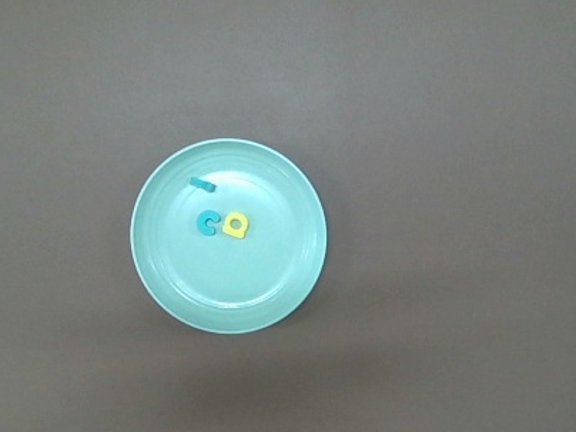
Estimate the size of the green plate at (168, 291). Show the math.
Actual size: about 19.8 cm
Edges: (130, 236), (327, 236)
Size in the image = 327 - 130 = 197 px
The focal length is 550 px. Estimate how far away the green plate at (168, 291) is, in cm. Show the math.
Depth = focal length * actual size / size in the image = 550 * 19.8 / 197 = 55.3 cm
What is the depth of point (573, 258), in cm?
58.4
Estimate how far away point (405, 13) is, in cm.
54.1
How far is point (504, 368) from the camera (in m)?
0.606
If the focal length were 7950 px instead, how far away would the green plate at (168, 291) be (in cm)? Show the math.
Depth = focal length * actual size / size in the image = 7950 * 19.8 / 197 = 799.0 cm
